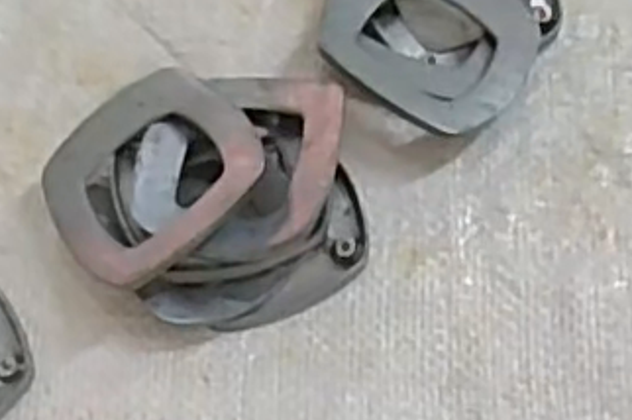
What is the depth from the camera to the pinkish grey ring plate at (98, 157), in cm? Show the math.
Opposite edges: (76, 262), (233, 105)
Real size across the view: about 6.3 cm
Size in the image = sqrt((233 - 76)^2 + (262 - 105)^2) = 222 px
Focal length: about 1100 px
Depth = focal length * real size / size in the image = 1100 * 6.3 / 222 = 31.2 cm
